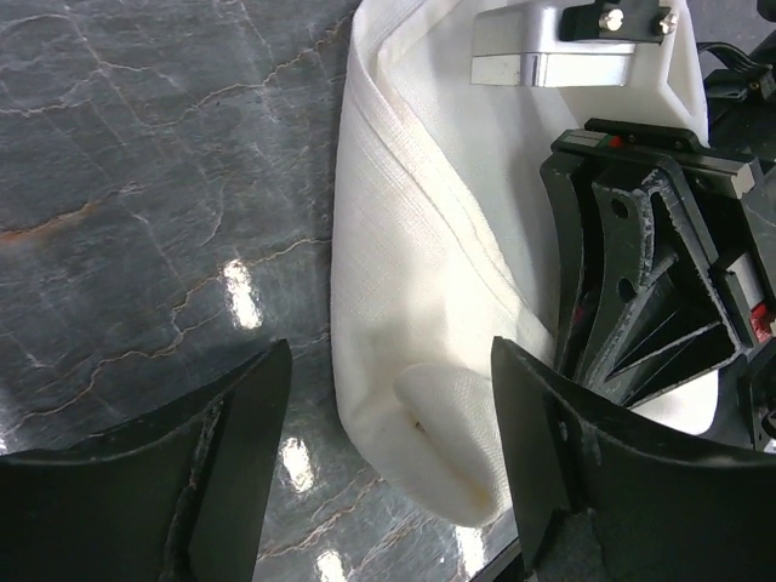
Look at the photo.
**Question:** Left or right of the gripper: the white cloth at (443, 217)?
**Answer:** right

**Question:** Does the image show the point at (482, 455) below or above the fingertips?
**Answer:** below

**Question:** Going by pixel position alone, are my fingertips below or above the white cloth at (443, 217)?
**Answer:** below

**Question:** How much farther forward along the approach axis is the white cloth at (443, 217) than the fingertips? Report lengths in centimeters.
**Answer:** approximately 4.7 cm

